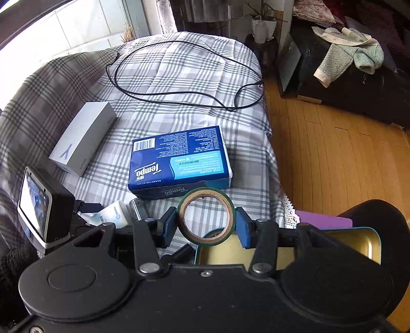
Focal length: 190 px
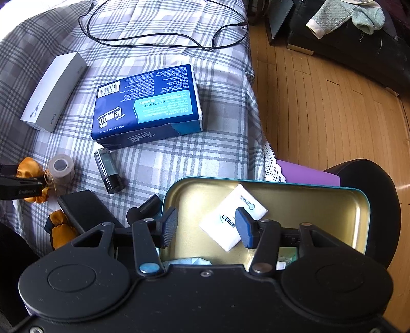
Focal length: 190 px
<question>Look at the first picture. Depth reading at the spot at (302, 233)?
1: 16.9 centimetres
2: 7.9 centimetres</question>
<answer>2</answer>
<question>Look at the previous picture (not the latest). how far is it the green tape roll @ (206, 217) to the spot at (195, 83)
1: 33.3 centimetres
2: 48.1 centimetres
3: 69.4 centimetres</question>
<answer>1</answer>
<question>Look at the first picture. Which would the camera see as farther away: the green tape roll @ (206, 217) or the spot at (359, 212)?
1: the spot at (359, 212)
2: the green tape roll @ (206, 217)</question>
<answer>1</answer>
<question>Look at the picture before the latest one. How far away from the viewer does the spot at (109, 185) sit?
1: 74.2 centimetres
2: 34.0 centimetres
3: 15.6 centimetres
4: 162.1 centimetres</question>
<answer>2</answer>
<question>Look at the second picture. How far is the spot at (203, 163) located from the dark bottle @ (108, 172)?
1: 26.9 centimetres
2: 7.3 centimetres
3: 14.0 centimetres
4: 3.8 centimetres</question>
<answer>3</answer>
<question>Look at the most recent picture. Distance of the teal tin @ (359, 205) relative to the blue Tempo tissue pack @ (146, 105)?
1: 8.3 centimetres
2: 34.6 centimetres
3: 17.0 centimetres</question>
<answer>2</answer>
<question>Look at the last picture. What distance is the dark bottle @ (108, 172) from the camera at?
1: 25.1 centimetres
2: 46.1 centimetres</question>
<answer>1</answer>
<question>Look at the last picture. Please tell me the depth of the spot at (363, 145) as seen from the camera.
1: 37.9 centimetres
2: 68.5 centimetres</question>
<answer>2</answer>
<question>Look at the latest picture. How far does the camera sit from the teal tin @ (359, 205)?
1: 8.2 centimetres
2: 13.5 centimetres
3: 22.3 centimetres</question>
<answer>3</answer>
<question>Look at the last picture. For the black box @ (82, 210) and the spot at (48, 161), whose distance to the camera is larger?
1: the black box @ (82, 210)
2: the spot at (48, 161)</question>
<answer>2</answer>
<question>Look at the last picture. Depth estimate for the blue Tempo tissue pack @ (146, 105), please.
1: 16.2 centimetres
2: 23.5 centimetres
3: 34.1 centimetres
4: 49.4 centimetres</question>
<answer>2</answer>
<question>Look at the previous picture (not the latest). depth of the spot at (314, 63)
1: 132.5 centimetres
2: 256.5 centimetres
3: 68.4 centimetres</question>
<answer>3</answer>
